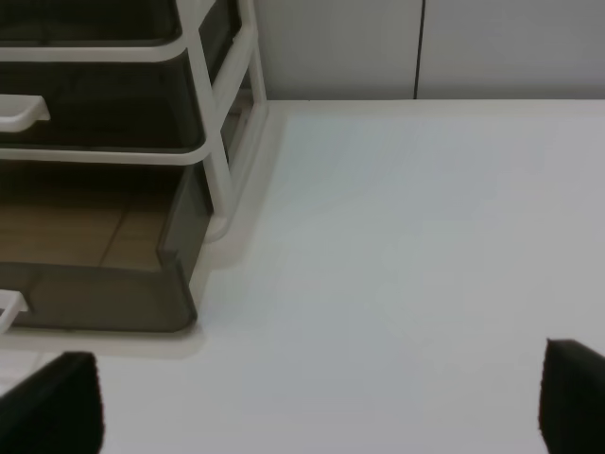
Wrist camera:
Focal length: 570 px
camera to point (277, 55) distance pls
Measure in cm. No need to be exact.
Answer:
71 cm
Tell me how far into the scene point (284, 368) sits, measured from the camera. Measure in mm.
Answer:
432 mm
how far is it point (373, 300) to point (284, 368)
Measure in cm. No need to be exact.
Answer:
10 cm
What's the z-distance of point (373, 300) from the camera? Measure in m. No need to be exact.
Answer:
0.47 m
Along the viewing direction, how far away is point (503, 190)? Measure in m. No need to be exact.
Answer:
0.56 m
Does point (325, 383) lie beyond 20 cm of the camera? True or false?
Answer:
True
